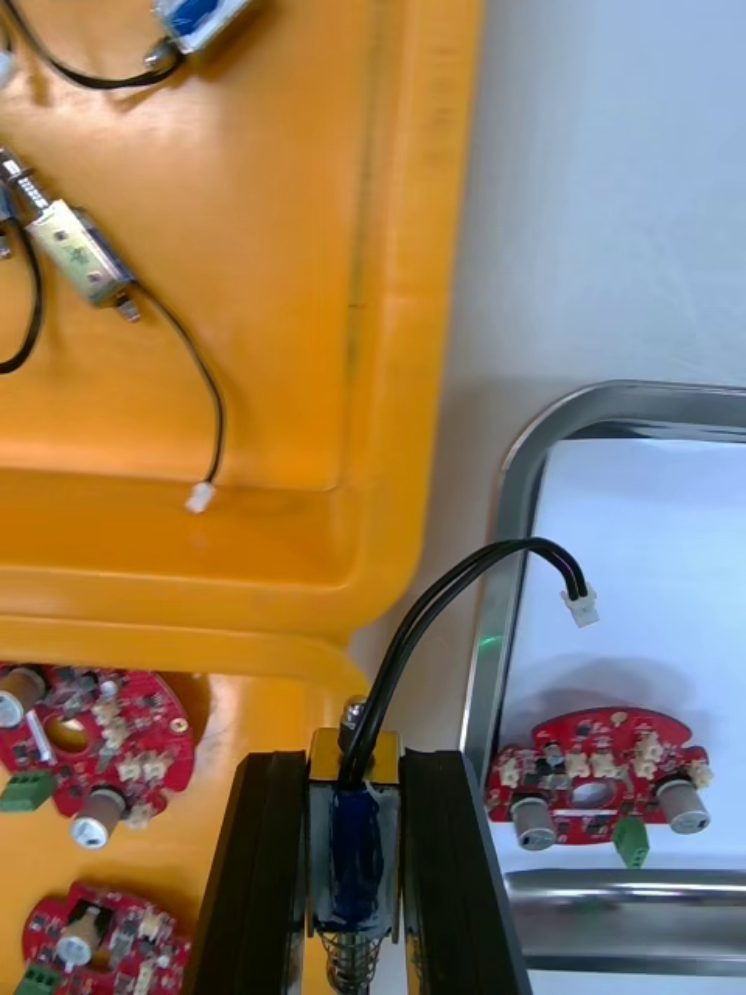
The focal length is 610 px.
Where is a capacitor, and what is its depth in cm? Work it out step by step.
Location: (532, 824)
Endpoints: (514, 829), (550, 819)
Span in the image = sqrt((550 - 514)^2 + (829 - 819)^2) = 37 px
True span ≈ 1.6 cm
Depth = focal length * true span / span in the image = 610 * 1.6 / 37 = 26.4 cm
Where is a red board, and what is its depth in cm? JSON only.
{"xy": [139, 737], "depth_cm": 23.9}
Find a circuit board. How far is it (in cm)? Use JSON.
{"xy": [586, 775], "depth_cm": 24.9}
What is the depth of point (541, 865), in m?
0.284
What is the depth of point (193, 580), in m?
0.165
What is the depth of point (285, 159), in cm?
19.1
